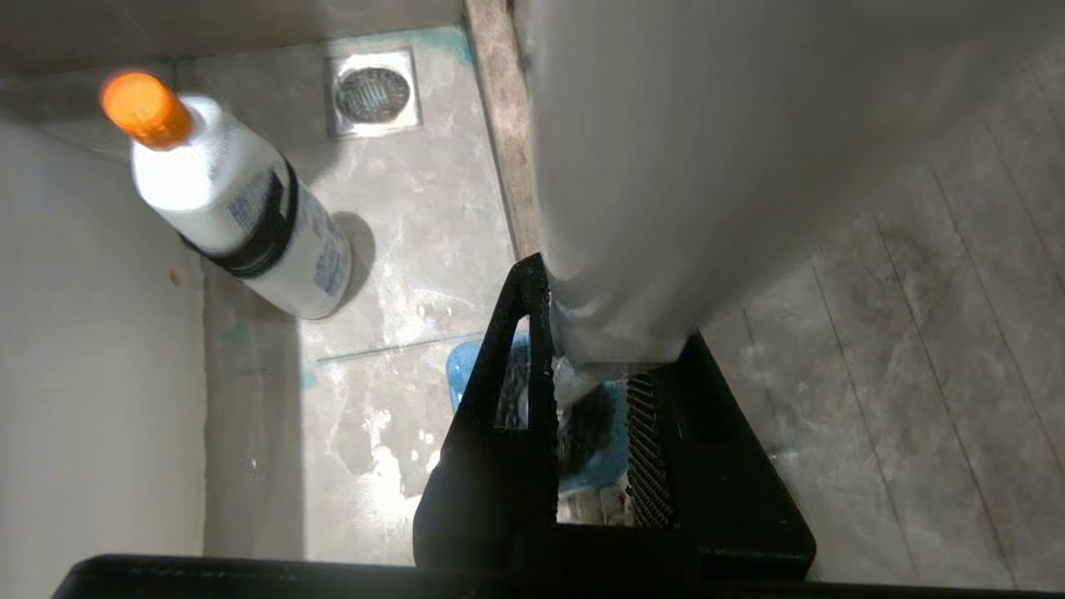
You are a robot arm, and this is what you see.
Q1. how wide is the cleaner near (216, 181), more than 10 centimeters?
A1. No.

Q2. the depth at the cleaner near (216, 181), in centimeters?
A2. 30.1 centimeters.

